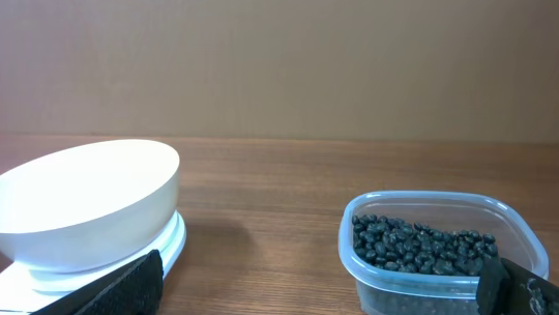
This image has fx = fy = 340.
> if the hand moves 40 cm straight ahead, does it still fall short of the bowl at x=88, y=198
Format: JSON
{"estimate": false}
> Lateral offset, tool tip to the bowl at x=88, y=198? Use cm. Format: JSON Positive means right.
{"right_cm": -27.1}
